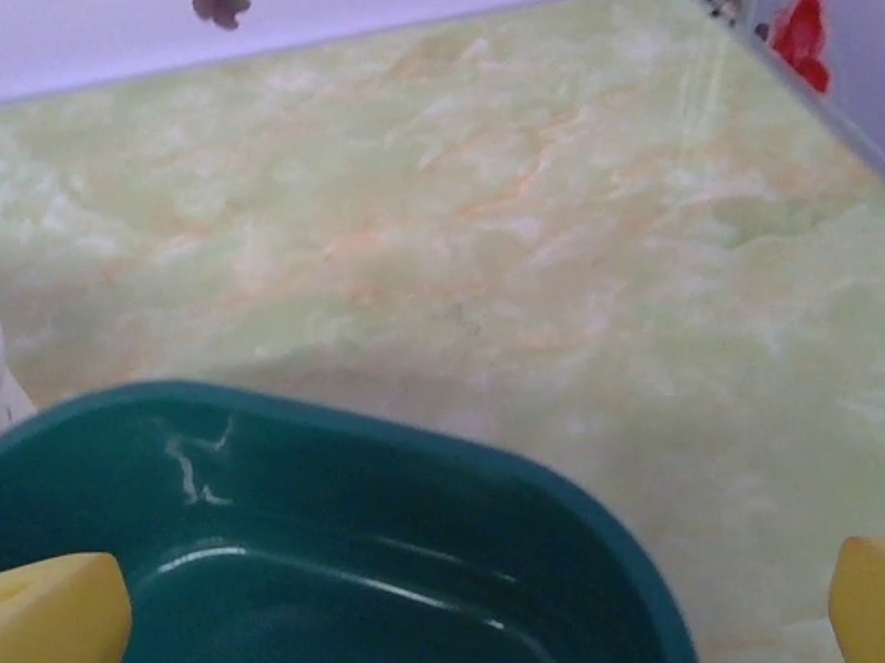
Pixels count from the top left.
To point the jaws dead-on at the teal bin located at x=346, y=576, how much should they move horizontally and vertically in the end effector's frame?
Move the gripper 3.4 centimetres left and 7.6 centimetres down.
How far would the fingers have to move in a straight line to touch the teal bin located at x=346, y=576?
Close to 11.2 centimetres.
